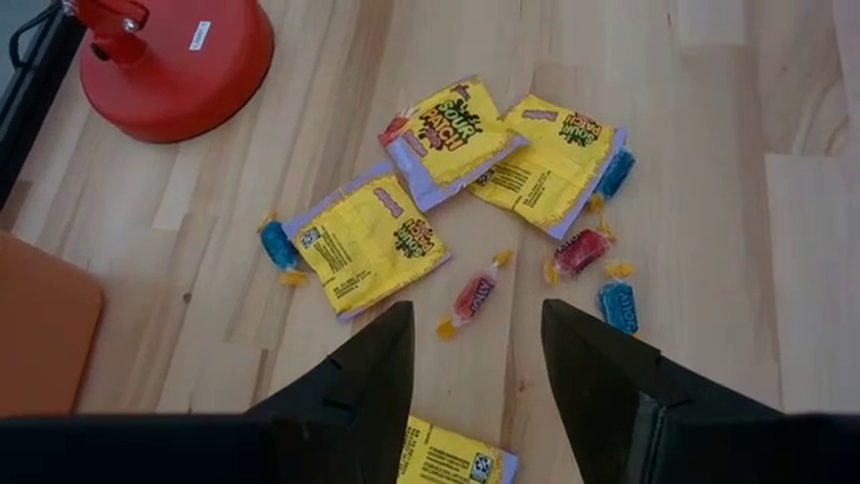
Would the yellow packet near column 366, row 239 turn out too wide for fingers spreading to 10 cm?
Answer:
No
is the red candy near column 583, row 249 left or right of the yellow packet near column 366, row 239 in this picture?
Answer:
Right
